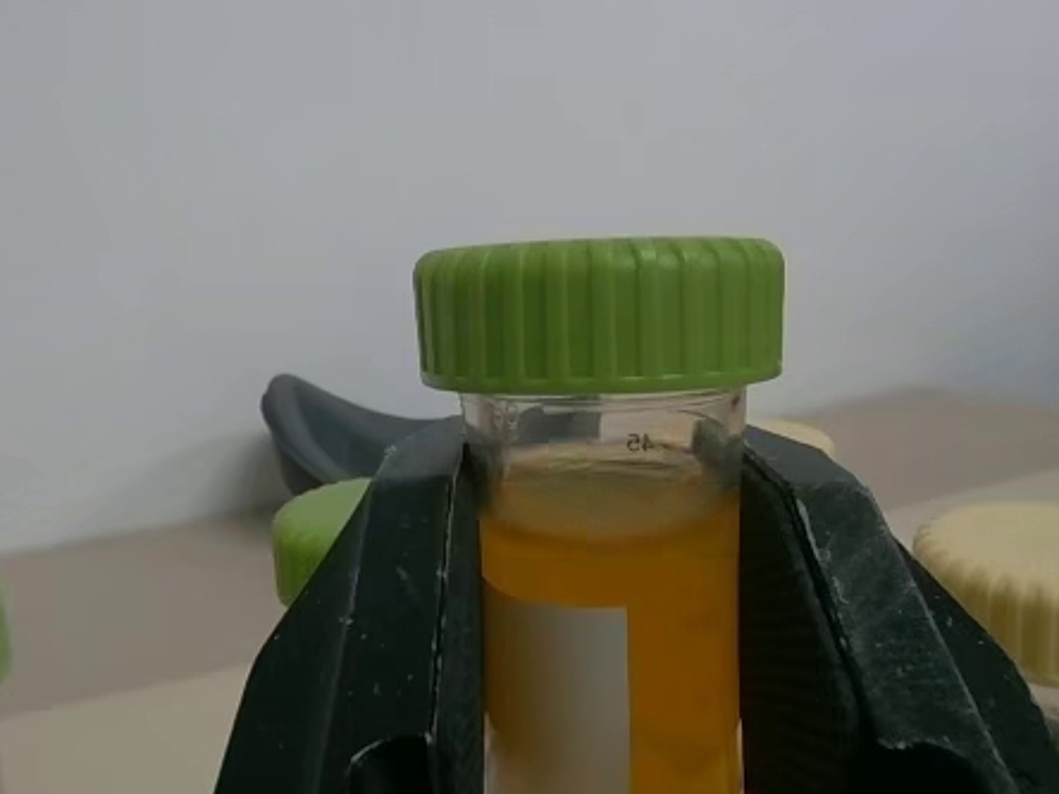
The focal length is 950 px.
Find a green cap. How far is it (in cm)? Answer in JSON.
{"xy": [645, 313], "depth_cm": 7.2}
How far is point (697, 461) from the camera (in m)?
0.079
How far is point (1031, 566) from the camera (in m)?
0.136
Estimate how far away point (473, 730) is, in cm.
7.0
